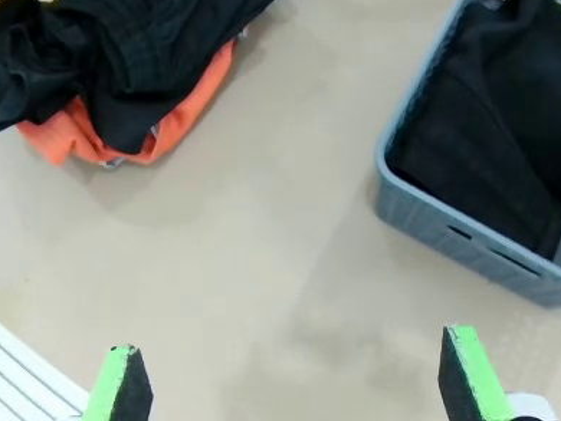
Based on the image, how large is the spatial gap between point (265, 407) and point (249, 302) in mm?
91

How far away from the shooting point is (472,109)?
1.139 feet

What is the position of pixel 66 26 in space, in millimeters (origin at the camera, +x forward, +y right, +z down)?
(431, -196, -166)

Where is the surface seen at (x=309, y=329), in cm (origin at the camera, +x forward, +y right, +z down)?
(43.3, 2.4, 10.0)

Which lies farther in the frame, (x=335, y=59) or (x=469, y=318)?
(x=335, y=59)

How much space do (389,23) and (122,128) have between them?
0.28 m

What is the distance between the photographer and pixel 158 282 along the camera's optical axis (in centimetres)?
45.2

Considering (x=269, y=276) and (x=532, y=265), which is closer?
(x=532, y=265)

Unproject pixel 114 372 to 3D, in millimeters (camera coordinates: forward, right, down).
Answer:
(119, -41, 39)

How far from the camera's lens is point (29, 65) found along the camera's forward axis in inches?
16.01

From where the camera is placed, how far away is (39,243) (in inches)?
18.43

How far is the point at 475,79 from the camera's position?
345 mm

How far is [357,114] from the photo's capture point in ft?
1.58

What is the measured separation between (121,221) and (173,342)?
12.0 cm

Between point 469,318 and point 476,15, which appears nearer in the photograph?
point 476,15

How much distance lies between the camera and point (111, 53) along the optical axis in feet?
1.39

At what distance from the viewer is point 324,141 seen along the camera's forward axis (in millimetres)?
475

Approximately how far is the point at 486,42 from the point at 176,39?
0.25 metres

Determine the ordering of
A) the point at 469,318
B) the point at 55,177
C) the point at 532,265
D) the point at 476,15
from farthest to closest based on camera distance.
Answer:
the point at 55,177, the point at 469,318, the point at 476,15, the point at 532,265

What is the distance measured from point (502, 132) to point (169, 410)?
0.35m

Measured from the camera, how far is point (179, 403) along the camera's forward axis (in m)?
0.42

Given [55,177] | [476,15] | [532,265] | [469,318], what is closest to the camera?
[532,265]

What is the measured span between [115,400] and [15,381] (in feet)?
1.88
